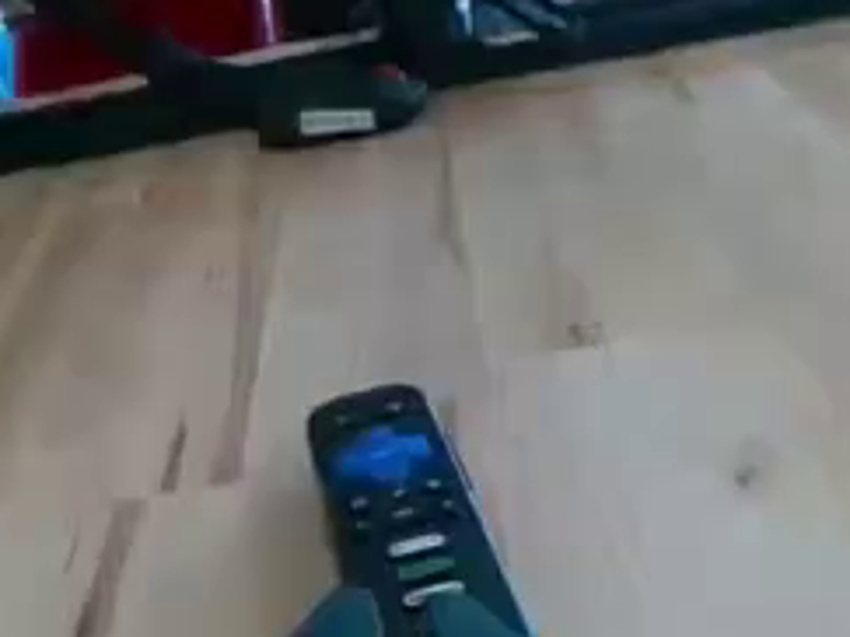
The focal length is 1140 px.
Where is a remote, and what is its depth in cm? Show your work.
Position in the image: (400, 512)
Edge pixels: (341, 566), (476, 518)
Span in pixels = sqrt((476 - 341)**2 + (566 - 518)**2) = 143 px
Actual span ~ 3.9 cm
Distance from the camera = focal length * actual span / span in pixels = 1140 * 3.9 / 143 = 31.1 cm
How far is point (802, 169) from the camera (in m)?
0.49
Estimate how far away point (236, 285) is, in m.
0.51
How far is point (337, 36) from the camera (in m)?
0.73
